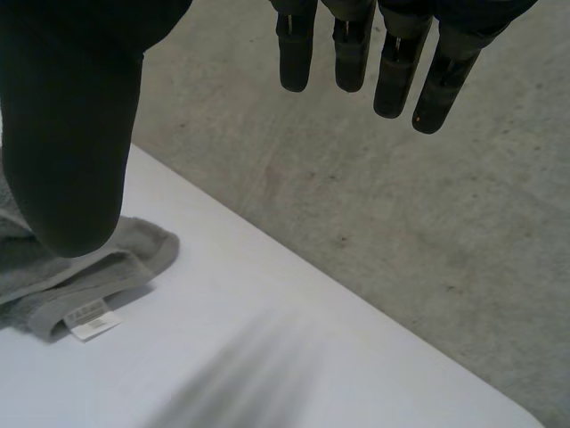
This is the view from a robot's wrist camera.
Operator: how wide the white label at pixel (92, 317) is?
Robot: 0.040 m
